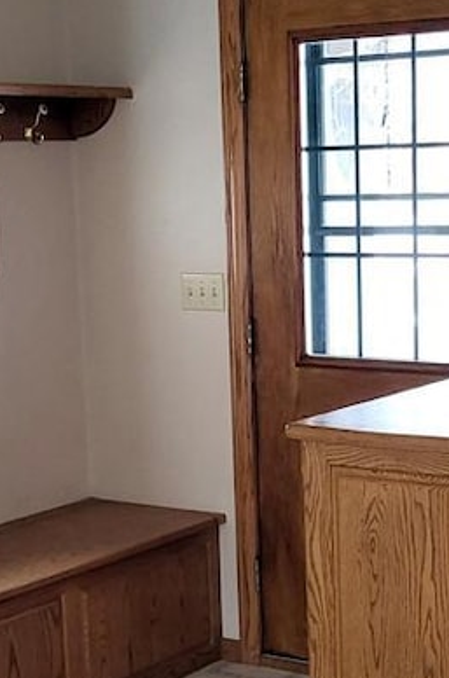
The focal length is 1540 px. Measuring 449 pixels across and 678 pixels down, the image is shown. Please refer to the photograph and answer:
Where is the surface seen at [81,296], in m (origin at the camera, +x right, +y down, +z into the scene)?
(-0.42, -0.12, 4.49)

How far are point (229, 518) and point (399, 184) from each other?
3.51 ft

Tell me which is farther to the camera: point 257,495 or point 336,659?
point 257,495

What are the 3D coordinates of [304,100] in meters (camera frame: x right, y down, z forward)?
(0.21, -0.62, 4.01)

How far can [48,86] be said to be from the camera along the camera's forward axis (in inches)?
159

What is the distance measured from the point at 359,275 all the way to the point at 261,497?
697 millimetres

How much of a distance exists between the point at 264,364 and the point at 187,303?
0.29 m

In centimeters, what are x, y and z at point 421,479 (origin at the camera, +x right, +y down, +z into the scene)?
(32, 23, 250)

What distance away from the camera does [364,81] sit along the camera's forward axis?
391cm

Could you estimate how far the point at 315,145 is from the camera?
4.00m

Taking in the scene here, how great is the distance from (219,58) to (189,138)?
0.77ft

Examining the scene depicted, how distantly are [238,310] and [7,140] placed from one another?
2.53 feet

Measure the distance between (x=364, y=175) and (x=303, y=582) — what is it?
3.68 feet

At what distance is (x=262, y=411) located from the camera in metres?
4.19

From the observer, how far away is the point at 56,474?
4.44 m

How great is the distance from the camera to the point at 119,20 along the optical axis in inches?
169

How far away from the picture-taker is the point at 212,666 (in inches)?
170

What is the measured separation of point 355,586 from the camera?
260cm

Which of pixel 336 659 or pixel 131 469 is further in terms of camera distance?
pixel 131 469

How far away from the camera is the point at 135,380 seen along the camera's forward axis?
4428mm
